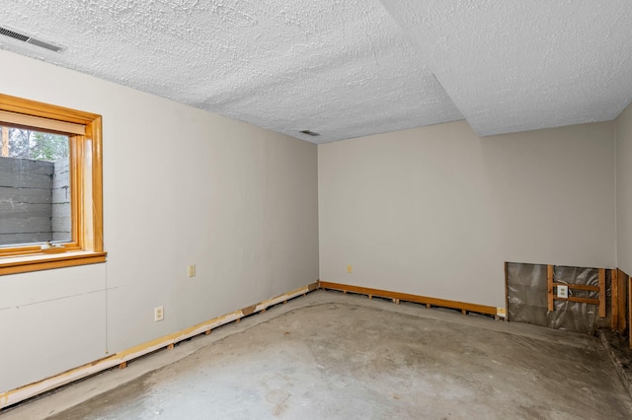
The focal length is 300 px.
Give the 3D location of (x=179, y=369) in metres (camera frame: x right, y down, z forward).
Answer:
(-1.10, 1.28, 2.44)

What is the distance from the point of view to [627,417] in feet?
5.98

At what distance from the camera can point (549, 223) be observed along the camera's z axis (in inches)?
130

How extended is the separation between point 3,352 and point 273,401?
1.77 meters

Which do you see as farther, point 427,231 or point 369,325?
point 427,231

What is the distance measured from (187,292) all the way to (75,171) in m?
1.43

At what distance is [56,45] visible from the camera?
1.95 meters

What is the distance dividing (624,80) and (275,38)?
2.34m

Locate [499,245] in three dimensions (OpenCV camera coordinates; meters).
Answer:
(2.14, 0.42, 3.55)

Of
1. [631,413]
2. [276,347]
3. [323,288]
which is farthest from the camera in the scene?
[323,288]

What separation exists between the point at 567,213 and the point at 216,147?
3.83 m

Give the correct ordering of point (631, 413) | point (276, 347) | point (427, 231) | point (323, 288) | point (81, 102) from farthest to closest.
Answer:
point (323, 288) > point (427, 231) > point (276, 347) > point (81, 102) > point (631, 413)

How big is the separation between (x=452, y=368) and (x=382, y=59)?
2426 mm

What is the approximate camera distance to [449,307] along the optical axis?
3830 mm

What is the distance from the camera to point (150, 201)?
2752mm

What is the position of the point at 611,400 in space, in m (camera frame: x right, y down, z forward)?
(1.93, 1.25, 1.99)

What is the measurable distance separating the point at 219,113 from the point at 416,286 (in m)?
3.26

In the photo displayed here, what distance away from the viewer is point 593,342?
2881 mm

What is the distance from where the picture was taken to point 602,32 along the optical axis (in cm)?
148

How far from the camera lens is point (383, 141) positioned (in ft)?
14.1

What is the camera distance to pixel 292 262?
4.39 meters

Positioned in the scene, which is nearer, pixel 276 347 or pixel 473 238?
pixel 276 347

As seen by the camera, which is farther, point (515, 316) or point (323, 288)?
point (323, 288)
